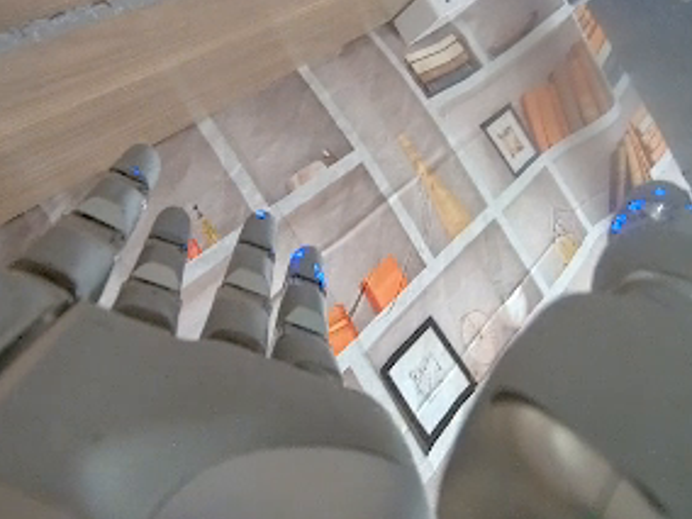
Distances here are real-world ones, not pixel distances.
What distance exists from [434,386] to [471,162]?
307mm

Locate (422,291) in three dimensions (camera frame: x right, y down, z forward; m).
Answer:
(0.088, 0.032, 0.658)

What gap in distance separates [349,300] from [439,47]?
1.399 ft

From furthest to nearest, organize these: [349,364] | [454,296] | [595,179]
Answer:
[595,179]
[454,296]
[349,364]

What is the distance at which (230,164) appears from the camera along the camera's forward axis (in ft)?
1.820

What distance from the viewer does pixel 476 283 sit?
713 millimetres

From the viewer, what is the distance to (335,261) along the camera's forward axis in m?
0.596

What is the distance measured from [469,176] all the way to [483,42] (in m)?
0.247

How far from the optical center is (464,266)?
706 millimetres

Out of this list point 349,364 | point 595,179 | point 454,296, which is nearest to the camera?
point 349,364

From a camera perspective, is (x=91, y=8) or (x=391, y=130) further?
(x=391, y=130)

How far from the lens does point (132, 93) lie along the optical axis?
0.369 metres

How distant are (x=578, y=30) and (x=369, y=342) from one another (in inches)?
28.59

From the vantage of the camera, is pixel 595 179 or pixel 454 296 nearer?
pixel 454 296

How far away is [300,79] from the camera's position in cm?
64.4

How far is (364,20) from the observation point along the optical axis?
0.651 meters

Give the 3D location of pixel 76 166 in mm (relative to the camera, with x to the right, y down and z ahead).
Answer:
(-220, -70, 422)

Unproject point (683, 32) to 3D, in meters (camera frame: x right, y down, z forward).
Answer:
(1.043, -0.658, 1.736)

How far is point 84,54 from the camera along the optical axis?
0.896 feet

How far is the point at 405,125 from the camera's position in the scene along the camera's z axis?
0.724 meters

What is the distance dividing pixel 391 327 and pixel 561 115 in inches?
20.83

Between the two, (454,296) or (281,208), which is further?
(454,296)

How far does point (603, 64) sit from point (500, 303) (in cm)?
53.2
